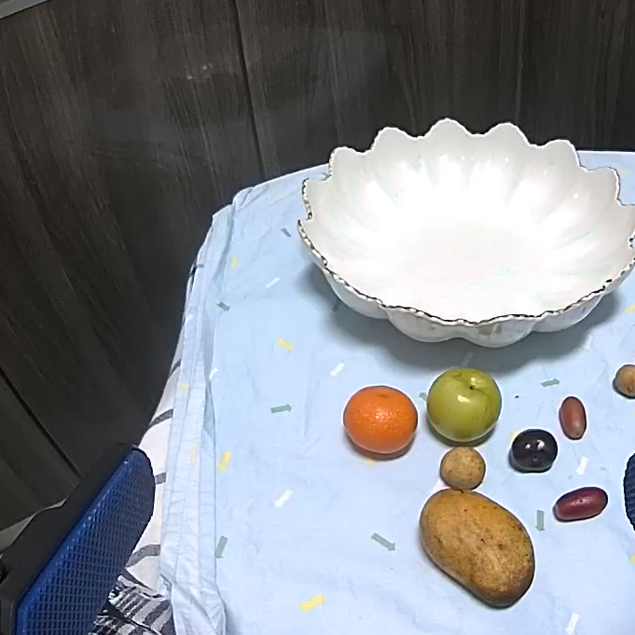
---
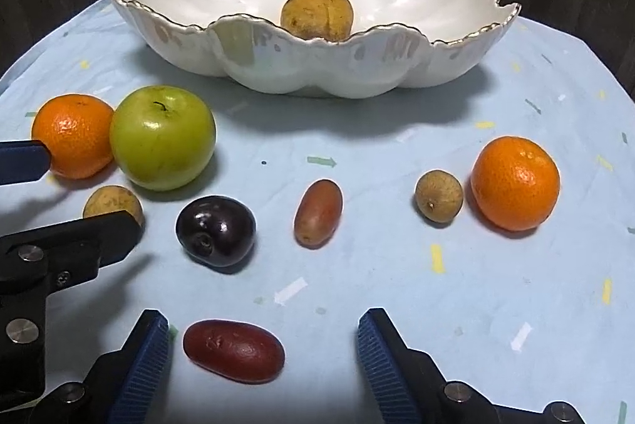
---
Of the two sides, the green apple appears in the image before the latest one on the right.
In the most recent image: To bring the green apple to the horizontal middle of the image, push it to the right.
